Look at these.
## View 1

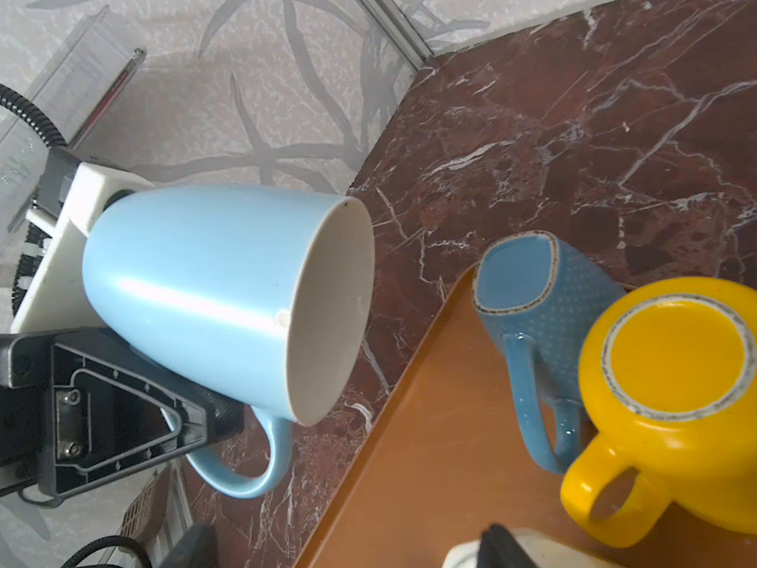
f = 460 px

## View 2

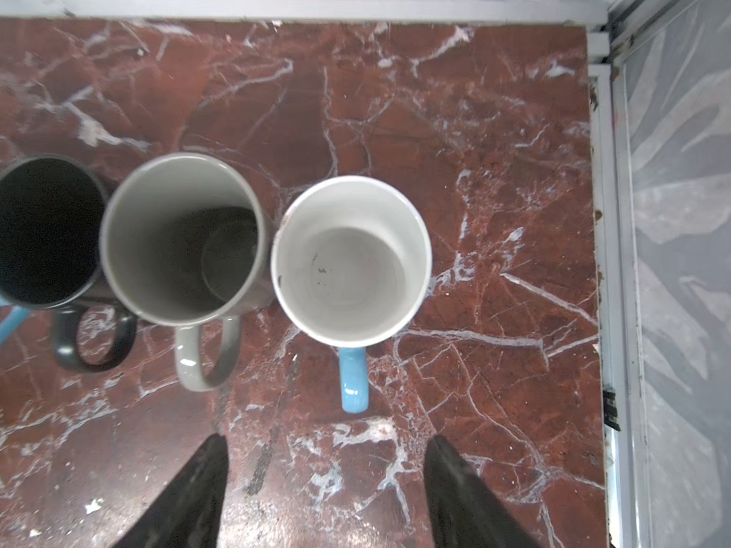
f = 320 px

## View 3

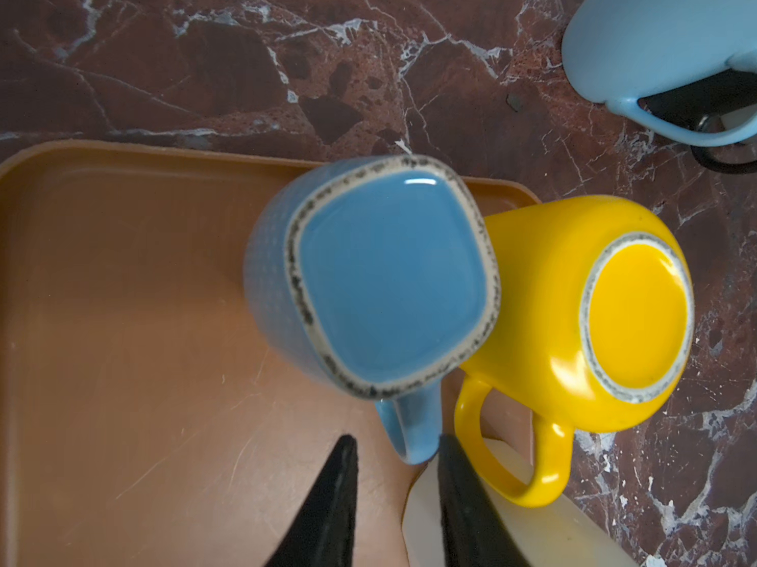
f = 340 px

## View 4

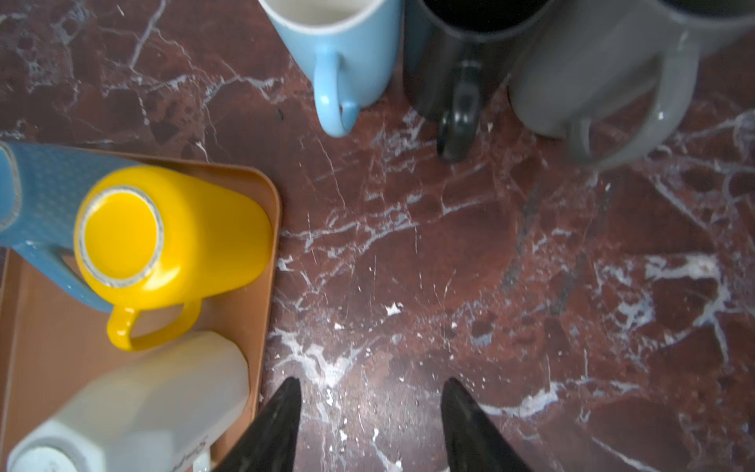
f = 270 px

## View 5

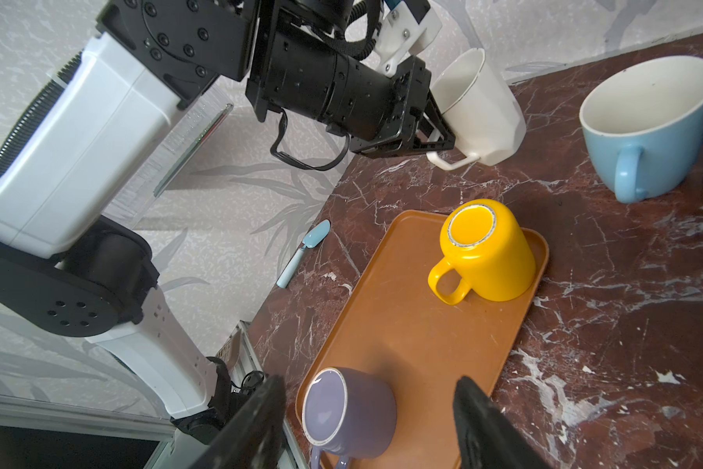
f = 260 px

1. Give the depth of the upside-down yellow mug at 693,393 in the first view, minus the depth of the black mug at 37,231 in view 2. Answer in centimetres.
-3.6 centimeters
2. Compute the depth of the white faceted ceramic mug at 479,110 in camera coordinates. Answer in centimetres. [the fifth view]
roughly 27.8 centimeters
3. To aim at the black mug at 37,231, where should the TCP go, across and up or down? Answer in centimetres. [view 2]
18.2 centimeters left, 1.4 centimeters up
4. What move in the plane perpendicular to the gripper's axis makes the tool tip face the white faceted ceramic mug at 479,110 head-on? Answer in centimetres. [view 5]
12.4 centimeters right, 7.4 centimeters up
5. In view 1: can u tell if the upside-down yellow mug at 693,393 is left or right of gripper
right
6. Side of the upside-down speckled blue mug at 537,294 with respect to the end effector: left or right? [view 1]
right
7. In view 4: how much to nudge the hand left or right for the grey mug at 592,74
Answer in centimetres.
12.6 centimeters right
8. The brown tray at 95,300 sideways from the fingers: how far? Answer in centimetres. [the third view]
12.7 centimeters left
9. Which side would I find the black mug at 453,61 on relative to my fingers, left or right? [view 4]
right
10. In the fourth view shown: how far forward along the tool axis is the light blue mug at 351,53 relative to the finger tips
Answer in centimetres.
roughly 11.6 centimeters
